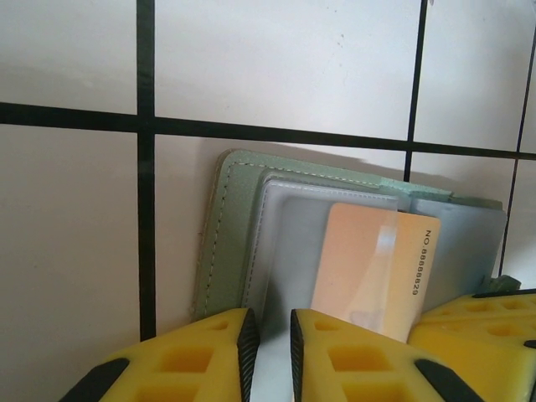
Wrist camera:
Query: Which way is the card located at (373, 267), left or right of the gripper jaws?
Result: right
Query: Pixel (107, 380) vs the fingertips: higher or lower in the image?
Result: lower
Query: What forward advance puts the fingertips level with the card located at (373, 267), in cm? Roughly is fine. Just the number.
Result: 2
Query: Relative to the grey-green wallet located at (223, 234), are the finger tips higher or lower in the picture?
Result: lower
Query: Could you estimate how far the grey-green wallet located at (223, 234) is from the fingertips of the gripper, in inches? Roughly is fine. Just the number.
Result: 1
